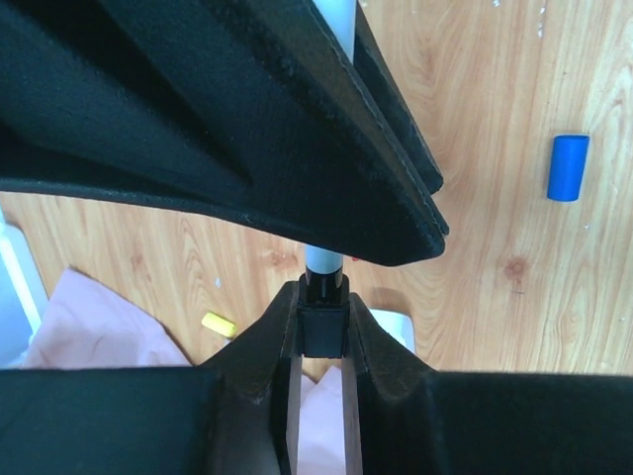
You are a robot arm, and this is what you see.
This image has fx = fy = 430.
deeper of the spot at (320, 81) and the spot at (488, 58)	spot at (488, 58)
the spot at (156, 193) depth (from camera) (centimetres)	7.8
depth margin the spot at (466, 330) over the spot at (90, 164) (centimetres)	20.4
